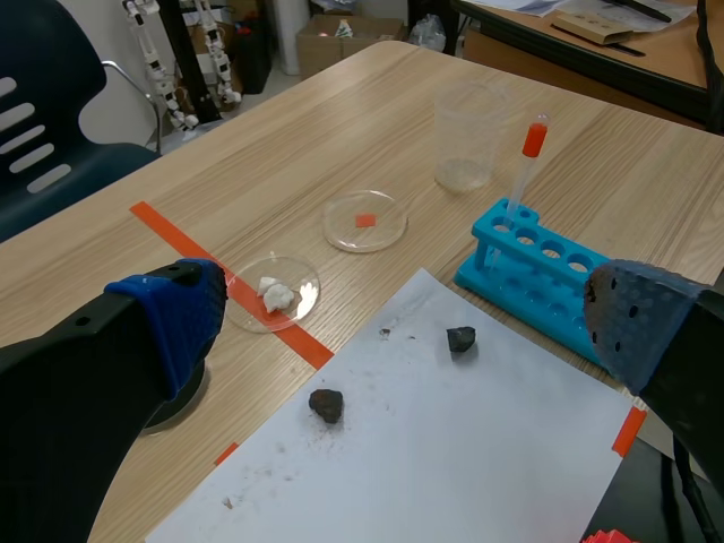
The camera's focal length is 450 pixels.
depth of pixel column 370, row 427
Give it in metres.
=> about 0.331 m
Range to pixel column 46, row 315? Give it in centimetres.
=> about 41.7 cm
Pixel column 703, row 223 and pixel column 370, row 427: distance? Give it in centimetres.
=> about 40.0 cm
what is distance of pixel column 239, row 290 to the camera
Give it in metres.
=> about 0.423 m
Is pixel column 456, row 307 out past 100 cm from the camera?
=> no
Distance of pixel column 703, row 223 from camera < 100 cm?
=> yes
